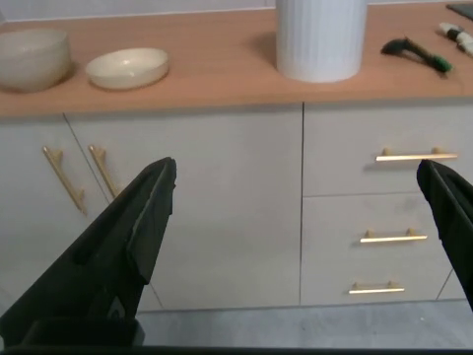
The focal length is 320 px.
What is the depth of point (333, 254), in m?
0.761
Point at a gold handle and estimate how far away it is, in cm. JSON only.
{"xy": [53, 156], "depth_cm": 53.6}
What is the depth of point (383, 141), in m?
0.547
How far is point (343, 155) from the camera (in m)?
0.563
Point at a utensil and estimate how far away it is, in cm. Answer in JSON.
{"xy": [132, 62], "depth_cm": 56.0}
